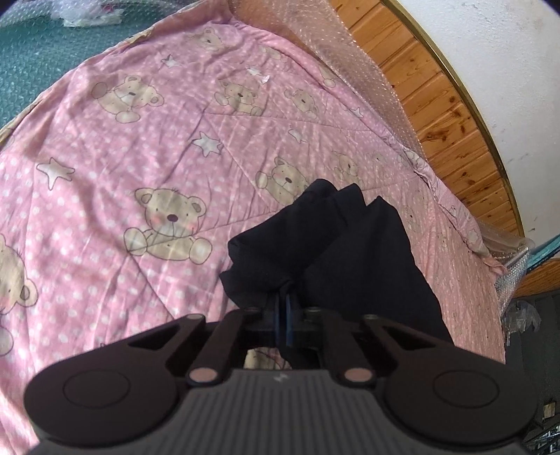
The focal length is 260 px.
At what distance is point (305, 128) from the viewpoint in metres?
0.315

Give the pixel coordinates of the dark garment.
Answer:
(349, 252)

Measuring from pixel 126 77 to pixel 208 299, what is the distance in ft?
0.696

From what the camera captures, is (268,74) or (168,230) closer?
(168,230)

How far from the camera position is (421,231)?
0.426 meters

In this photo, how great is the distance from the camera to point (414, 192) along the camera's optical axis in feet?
1.581

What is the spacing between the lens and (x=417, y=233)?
1.347ft

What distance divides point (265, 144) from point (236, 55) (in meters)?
0.175

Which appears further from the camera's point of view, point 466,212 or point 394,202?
point 466,212

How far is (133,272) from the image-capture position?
132 mm

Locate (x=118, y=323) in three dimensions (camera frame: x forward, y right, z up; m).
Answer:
(0.115, -0.089, -0.046)

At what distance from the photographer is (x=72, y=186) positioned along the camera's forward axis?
12.0 centimetres

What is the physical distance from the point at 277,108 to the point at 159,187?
7.90 inches

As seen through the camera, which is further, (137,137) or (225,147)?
(225,147)

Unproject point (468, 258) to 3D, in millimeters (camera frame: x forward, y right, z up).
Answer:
(622, 545, -59)

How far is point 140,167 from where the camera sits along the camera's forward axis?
159 millimetres

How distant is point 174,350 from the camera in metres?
0.064

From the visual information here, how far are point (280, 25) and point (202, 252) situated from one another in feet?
1.274

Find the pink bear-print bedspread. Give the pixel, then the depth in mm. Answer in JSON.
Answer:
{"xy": [140, 140], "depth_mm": 165}
